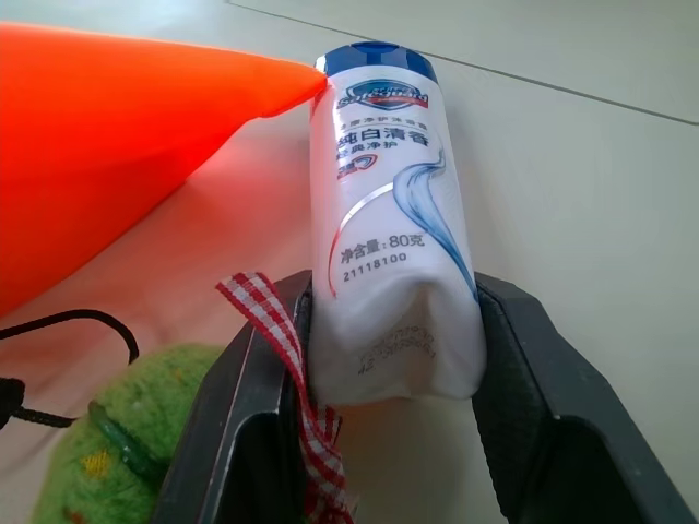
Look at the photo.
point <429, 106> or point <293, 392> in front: point <293, 392>
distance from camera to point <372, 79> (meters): 0.117
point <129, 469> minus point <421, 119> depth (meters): -0.035
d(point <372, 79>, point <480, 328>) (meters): 0.077
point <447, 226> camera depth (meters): 0.079
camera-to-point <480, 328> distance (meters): 0.072
